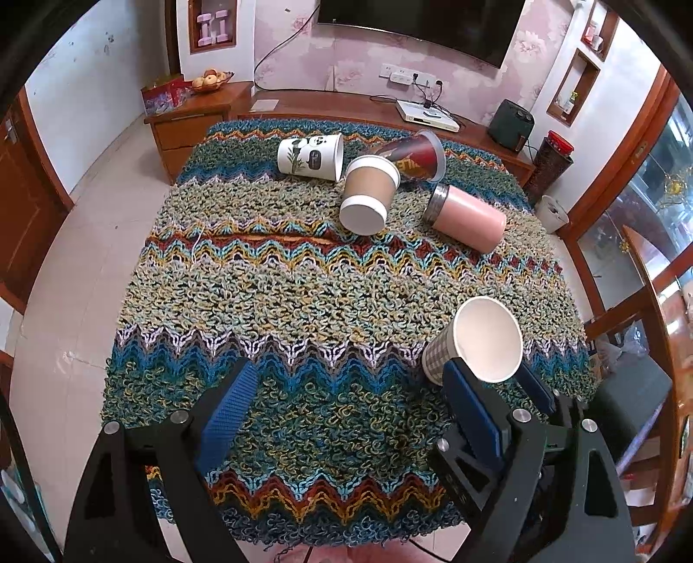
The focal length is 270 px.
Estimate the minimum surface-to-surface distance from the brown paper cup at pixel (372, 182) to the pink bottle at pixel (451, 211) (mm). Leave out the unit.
44

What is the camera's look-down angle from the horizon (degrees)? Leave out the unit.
59

